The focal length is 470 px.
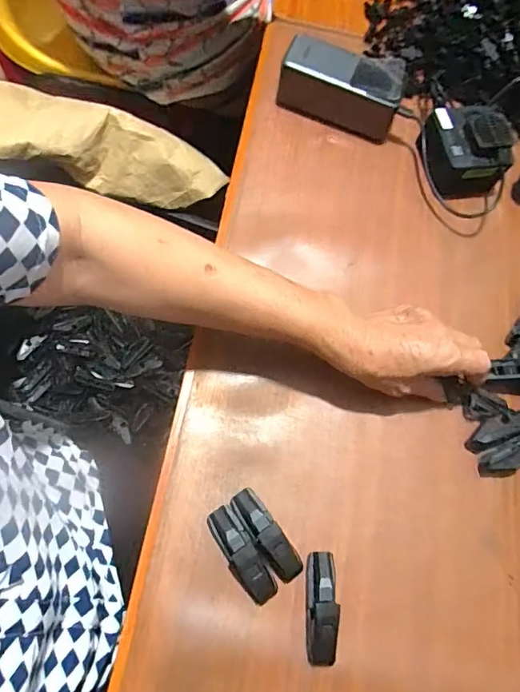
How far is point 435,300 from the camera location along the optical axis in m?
0.464

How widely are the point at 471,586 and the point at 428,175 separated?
404mm

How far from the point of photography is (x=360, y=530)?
374mm

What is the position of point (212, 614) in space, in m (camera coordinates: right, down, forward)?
(-0.036, 0.201, 0.350)

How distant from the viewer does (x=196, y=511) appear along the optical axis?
1.230 feet

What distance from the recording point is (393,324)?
37.8 cm

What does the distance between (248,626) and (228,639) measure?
0.055ft

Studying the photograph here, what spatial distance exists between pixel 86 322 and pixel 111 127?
37.8 centimetres

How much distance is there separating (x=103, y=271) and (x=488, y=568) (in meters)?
0.379

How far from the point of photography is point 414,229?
1.607 ft

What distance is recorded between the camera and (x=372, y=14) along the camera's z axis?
600mm

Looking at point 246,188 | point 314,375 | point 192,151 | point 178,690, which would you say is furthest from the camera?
point 192,151

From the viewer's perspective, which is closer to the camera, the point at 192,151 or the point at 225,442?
the point at 225,442

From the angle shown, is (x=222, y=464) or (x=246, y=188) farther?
(x=246, y=188)

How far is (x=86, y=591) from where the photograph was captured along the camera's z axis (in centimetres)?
37.9

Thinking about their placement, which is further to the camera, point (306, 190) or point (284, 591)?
point (306, 190)

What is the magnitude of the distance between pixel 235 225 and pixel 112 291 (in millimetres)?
186

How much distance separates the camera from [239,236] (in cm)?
47.0

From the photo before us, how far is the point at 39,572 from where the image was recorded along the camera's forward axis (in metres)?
0.322

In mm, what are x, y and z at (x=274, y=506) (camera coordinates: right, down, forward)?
(12, 129, 376)

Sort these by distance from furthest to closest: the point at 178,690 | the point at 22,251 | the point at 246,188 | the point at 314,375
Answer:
the point at 246,188 → the point at 314,375 → the point at 178,690 → the point at 22,251

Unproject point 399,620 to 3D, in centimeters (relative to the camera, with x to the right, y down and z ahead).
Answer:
(10.6, 20.9, 35.6)

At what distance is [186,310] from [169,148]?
0.493 metres
